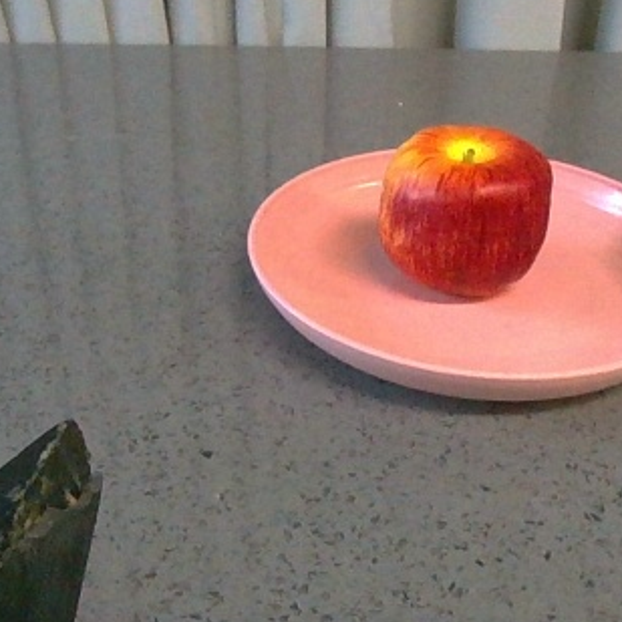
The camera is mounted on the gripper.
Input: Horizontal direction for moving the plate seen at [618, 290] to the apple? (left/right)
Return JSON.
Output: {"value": "left"}
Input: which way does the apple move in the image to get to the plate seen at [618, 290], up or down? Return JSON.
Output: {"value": "down"}
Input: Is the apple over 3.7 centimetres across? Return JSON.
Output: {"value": true}
